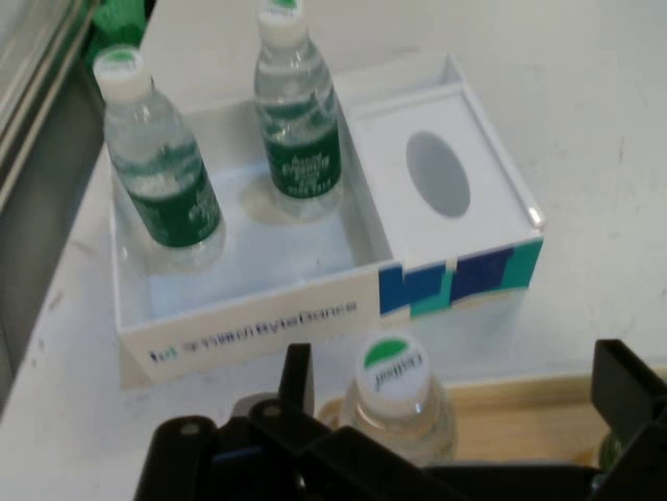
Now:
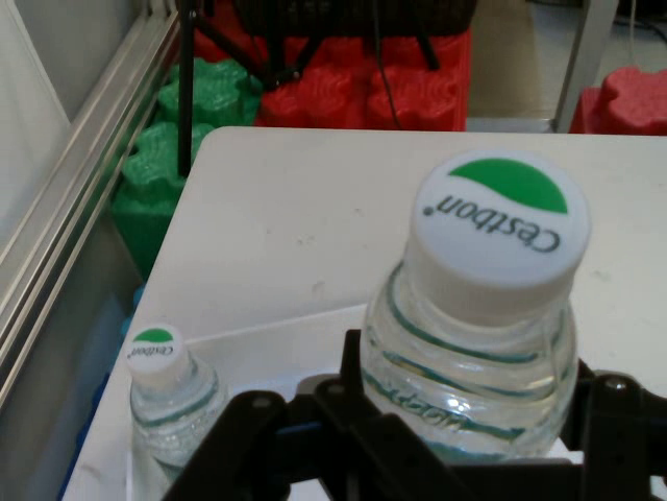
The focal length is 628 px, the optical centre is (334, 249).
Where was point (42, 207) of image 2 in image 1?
[19, 50]
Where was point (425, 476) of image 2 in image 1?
on the gripper
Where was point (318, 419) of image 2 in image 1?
on the gripper
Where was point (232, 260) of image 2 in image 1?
[200, 80]
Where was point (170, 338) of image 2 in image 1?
[134, 62]
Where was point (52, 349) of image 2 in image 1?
[41, 197]
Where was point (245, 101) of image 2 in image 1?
out of view
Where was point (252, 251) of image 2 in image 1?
[218, 71]
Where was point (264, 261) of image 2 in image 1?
[229, 79]
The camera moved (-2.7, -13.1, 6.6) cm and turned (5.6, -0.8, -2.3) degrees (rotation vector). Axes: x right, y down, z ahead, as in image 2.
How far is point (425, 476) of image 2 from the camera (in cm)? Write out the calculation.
Same point in image 1: it moves with the camera, so can't triangulate
Estimated depth ≈ 9.9 cm
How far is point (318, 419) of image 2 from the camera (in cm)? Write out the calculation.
Same point in image 1: it moves with the camera, so can't triangulate
Estimated depth ≈ 13.7 cm
